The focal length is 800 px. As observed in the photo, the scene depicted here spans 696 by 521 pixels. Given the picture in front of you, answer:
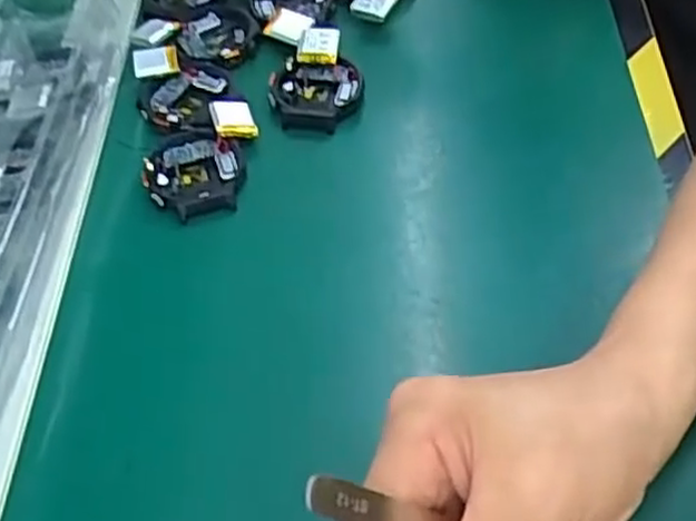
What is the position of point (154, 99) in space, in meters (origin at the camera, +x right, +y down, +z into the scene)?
(-0.102, -0.085, 0.440)

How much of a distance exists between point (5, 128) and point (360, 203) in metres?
0.187

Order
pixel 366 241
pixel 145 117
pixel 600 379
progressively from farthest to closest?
pixel 145 117 > pixel 366 241 > pixel 600 379

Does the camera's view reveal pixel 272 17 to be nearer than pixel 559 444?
No

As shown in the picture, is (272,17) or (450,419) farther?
(272,17)

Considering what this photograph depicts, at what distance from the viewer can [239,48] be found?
465 mm

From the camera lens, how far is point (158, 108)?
438mm

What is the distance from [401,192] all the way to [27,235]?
177 mm

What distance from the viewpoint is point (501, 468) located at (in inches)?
8.06

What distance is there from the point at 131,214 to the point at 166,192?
0.080 feet

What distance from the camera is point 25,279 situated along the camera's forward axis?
369 mm

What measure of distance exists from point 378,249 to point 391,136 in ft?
0.242

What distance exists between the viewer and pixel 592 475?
0.206 metres

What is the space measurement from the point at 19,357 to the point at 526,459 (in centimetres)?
23.8

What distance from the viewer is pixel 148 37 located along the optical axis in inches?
18.10

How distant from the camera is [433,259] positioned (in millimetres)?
372

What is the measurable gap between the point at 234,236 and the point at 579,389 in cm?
21.1

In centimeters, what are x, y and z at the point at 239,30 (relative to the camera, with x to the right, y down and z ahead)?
(-6.1, -13.1, 47.4)

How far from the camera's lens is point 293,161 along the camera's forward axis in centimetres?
41.8

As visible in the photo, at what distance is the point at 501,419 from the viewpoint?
21.5 cm

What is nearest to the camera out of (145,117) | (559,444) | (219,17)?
(559,444)

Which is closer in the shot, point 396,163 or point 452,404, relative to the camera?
point 452,404

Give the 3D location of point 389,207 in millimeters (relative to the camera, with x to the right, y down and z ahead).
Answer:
(20, -26, 397)
